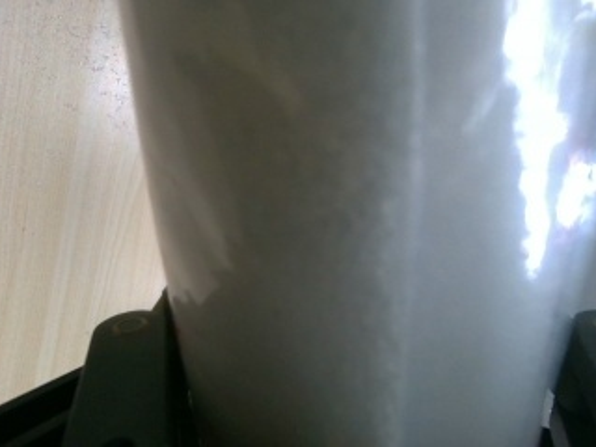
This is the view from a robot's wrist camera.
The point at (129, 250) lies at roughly 0.275 metres from the camera.
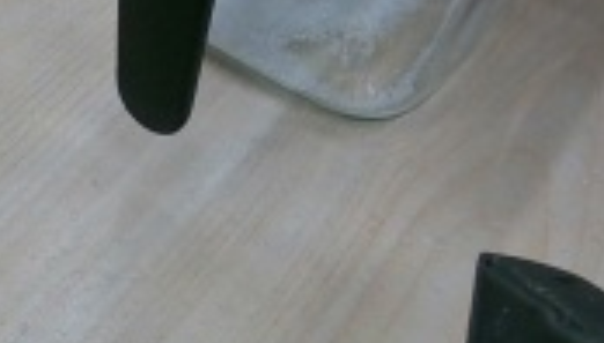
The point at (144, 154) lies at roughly 0.158 metres from the camera.
